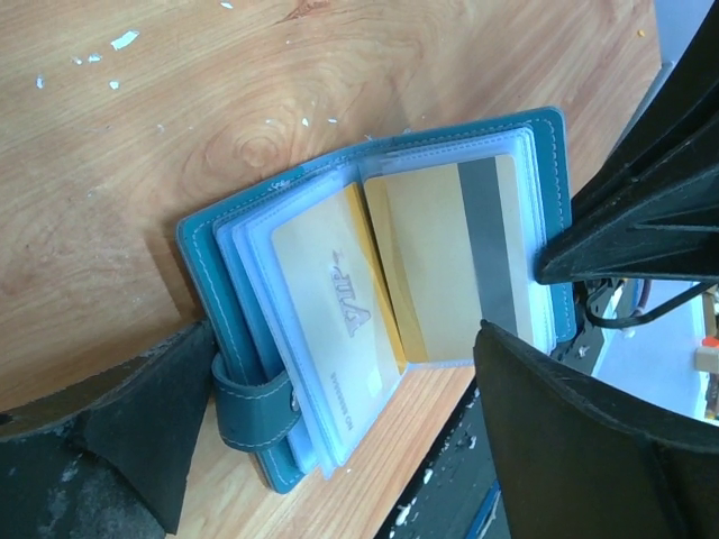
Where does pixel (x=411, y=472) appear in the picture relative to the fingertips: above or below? below
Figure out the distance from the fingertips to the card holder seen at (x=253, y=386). ~1.3 inches
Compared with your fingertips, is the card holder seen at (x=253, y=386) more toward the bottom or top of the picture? bottom
